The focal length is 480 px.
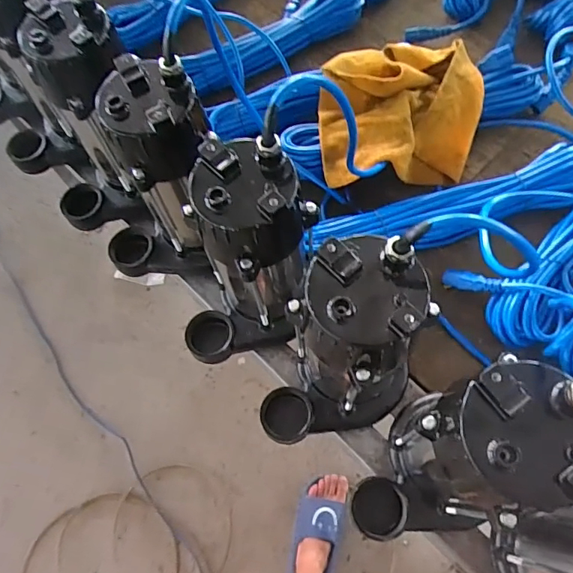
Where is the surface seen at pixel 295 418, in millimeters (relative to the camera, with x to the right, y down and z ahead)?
(10, 146, 531)

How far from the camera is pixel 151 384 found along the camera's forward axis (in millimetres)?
1448

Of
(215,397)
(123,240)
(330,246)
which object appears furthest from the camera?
(215,397)

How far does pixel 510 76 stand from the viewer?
0.64 m

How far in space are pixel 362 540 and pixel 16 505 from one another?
0.91m

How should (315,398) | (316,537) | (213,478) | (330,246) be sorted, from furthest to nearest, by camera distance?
(213,478) → (316,537) → (315,398) → (330,246)

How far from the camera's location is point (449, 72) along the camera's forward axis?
1.981ft

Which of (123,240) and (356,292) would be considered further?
(123,240)

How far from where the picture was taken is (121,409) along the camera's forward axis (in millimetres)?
1409

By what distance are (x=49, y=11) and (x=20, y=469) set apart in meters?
1.22

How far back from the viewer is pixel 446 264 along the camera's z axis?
1.954 feet

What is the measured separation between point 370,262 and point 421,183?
1.047 ft

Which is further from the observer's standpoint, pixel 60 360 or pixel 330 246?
pixel 60 360

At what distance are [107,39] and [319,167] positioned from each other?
273 millimetres

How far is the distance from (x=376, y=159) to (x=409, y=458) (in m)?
0.34

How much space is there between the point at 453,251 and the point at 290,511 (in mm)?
910

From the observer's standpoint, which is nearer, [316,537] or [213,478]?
[316,537]

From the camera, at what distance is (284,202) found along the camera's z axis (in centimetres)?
35.3

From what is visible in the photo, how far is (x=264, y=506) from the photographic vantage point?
122.4cm

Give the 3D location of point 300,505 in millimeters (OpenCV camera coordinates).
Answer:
(35, 544, 1188)

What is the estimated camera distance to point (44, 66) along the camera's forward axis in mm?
451

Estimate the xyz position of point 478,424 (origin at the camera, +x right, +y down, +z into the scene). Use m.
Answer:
(0.116, 0.083, 0.289)

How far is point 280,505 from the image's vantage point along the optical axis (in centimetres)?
122.7
